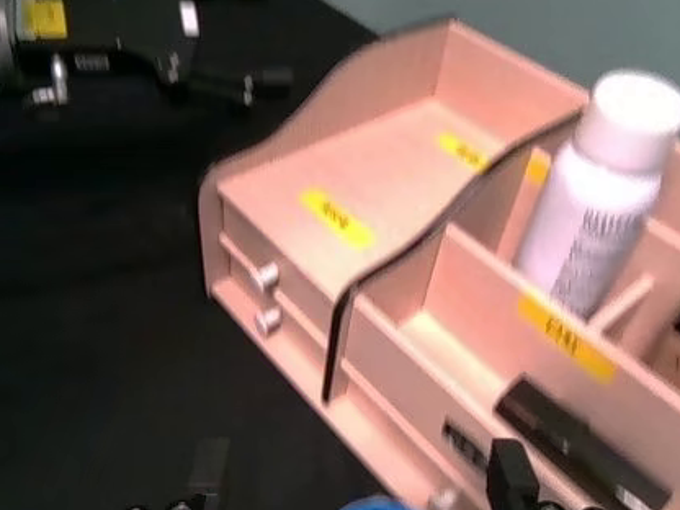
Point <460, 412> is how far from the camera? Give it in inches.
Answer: 10 inches
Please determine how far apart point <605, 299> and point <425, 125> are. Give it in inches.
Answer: 6 inches
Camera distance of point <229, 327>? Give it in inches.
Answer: 15 inches
